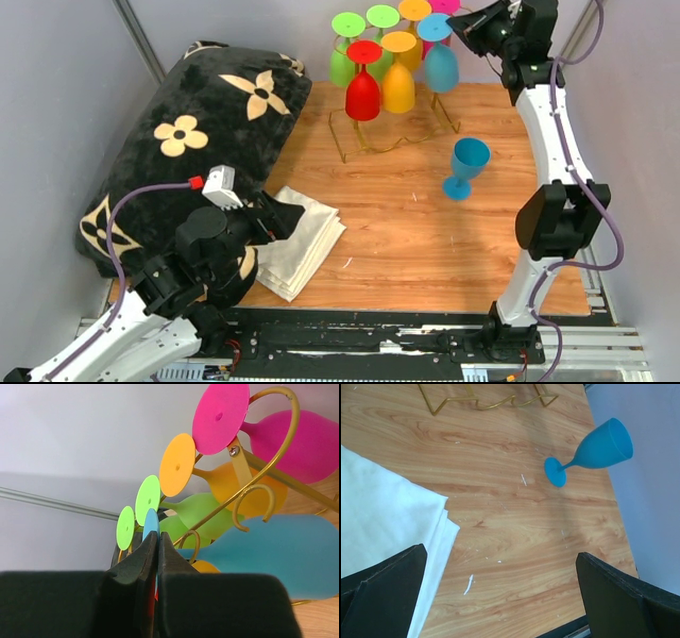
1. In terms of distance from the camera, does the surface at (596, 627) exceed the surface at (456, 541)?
no
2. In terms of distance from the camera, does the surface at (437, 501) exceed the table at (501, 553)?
no
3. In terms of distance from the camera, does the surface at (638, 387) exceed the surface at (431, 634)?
yes
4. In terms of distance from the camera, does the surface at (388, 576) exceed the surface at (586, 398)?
no
